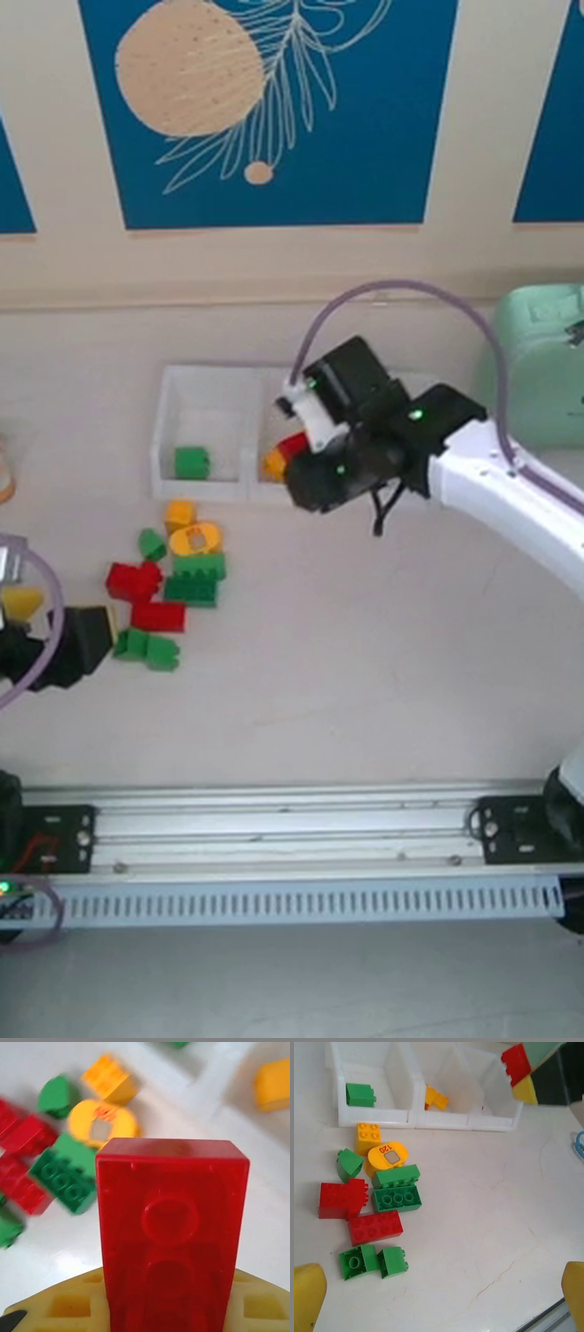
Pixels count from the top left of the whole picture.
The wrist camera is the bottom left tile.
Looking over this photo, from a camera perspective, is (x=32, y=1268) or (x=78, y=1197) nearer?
(x=78, y=1197)

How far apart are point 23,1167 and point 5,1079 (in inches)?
4.28

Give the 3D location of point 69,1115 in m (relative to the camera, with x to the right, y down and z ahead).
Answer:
(-0.075, -0.072, 0.275)

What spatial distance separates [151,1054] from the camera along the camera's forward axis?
0.227 meters

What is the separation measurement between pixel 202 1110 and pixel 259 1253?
0.136m

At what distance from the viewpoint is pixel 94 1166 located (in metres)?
0.244

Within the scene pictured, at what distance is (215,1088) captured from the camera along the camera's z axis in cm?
20.3

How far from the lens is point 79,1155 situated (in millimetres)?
247

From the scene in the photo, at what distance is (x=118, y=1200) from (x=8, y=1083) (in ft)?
0.993

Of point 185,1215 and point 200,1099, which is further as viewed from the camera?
point 200,1099

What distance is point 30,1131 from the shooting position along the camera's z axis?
258 millimetres

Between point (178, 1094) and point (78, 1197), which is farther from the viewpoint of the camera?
point (78, 1197)

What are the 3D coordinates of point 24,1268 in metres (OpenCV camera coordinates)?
(-0.123, 0.084, 0.287)

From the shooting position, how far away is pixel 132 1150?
0.203 ft

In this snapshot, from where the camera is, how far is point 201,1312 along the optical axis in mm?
63

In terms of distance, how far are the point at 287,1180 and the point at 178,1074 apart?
0.401ft

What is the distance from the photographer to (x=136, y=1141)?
2.82 inches
